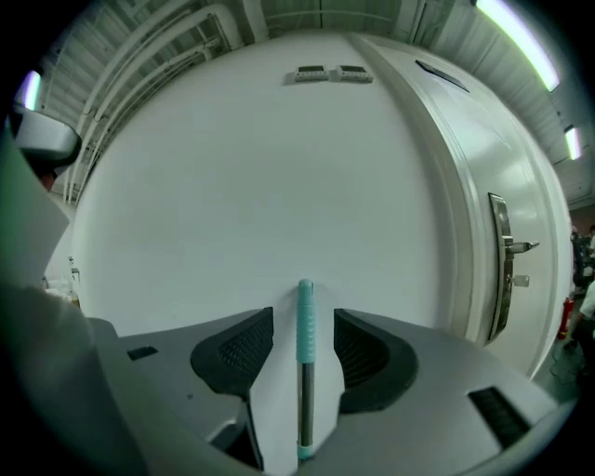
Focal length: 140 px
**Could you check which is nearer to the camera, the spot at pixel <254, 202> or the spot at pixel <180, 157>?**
the spot at pixel <254, 202>

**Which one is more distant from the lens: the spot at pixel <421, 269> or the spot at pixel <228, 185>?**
the spot at pixel <228, 185>

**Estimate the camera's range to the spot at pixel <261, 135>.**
8.6 inches

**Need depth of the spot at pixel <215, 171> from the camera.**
8.6 inches

